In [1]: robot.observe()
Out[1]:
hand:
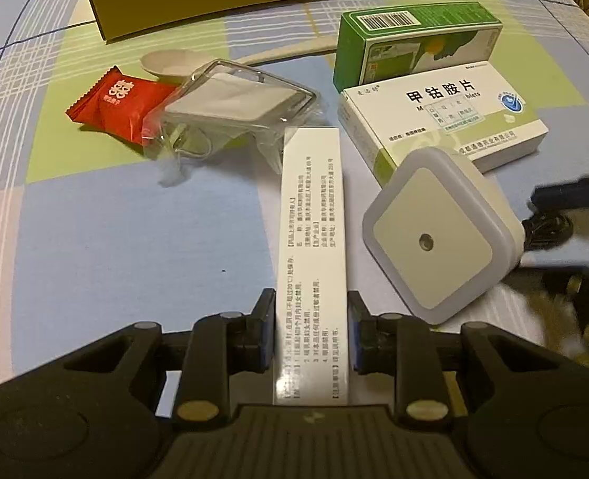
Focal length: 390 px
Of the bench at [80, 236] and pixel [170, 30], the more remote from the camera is pixel [170, 30].
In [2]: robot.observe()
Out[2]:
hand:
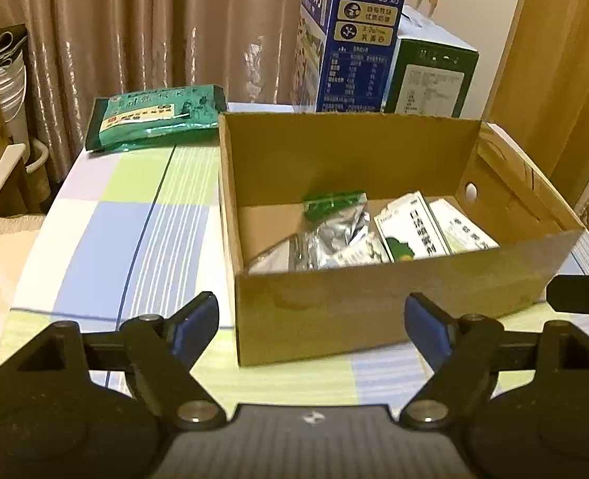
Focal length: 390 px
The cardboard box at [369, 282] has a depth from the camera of 10 in.
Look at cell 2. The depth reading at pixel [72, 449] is 2 in.
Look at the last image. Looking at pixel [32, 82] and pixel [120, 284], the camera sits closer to pixel [120, 284].
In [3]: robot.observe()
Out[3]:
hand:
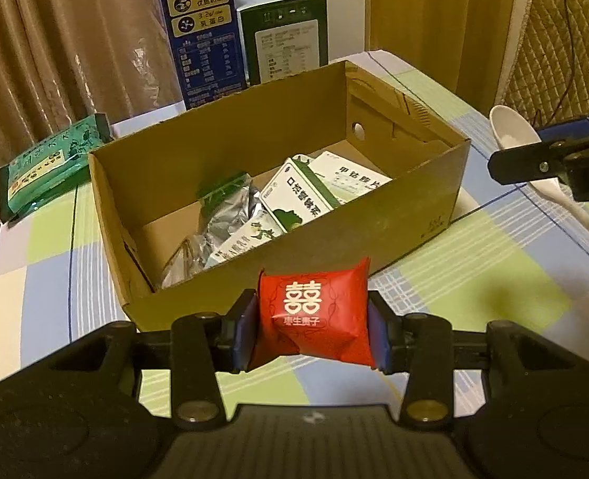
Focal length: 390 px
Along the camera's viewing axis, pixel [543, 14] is 27 in out.
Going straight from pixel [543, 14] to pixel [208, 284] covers 38 in.
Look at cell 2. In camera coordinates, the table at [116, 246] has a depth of 16 in.
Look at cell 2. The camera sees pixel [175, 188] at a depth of 19 in.
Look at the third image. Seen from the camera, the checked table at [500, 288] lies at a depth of 15 in.
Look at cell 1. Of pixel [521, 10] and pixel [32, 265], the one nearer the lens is pixel [32, 265].
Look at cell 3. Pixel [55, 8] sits 38 in from the camera.
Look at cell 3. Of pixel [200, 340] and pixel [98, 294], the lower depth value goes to pixel [200, 340].
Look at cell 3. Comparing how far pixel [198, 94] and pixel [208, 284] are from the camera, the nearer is pixel [208, 284].
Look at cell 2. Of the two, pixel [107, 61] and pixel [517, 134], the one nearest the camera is pixel [517, 134].
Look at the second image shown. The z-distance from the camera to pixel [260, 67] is 54 in.
